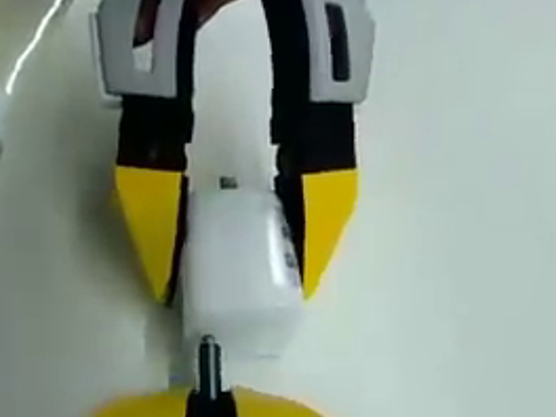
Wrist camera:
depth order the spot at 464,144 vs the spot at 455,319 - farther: The spot at 464,144.
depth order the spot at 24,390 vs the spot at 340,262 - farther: The spot at 340,262.
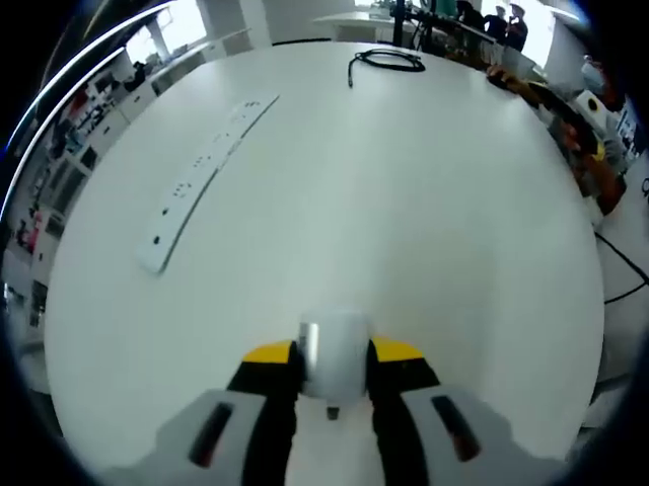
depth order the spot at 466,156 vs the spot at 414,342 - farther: The spot at 466,156.
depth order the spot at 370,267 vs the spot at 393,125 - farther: The spot at 393,125.
